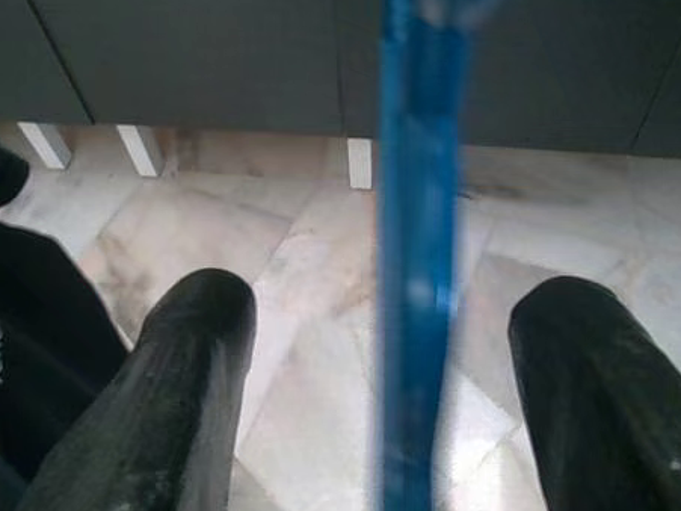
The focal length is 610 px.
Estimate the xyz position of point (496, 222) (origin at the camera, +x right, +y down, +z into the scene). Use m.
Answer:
(0.252, -0.052, 0.984)

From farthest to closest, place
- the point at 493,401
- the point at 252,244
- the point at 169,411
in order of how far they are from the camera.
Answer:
the point at 252,244 → the point at 493,401 → the point at 169,411

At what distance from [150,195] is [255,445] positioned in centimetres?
50.1

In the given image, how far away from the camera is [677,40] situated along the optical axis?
64.1cm

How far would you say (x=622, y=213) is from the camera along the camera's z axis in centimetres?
97.3

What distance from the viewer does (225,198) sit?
1.059 meters

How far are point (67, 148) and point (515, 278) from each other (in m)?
0.830

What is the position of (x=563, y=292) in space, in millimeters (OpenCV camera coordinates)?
(34, 6, 92)

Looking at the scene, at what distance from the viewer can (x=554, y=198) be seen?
1002 mm

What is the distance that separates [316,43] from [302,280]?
37.2 cm

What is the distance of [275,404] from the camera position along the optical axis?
0.838 m

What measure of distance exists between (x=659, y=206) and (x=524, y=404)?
3.307 ft

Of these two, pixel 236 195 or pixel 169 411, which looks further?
pixel 236 195

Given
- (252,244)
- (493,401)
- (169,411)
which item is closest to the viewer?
(169,411)

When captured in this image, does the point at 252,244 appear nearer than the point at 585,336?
No

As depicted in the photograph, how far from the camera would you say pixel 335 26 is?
69.3 cm

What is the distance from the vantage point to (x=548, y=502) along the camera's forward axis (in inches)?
3.41

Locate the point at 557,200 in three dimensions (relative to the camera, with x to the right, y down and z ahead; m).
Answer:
(0.358, -0.090, 0.999)

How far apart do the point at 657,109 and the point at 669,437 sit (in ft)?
2.501

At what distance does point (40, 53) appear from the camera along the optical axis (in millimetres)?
813

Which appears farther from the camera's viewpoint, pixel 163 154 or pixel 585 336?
pixel 163 154

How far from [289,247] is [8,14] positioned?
0.496 meters

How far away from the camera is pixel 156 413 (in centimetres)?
6.3
